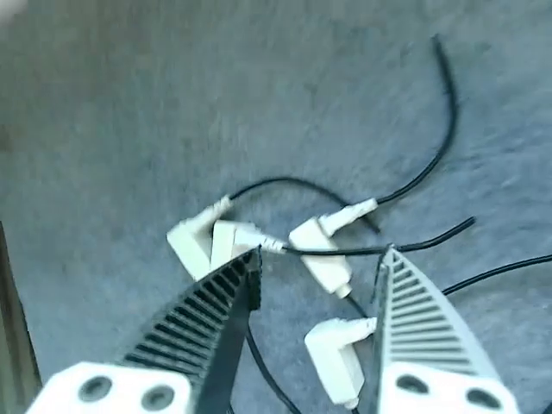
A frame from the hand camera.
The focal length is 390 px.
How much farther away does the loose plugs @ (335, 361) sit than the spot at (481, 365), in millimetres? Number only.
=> 182
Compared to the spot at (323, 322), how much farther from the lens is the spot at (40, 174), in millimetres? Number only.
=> 105
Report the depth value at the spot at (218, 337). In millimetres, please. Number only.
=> 93
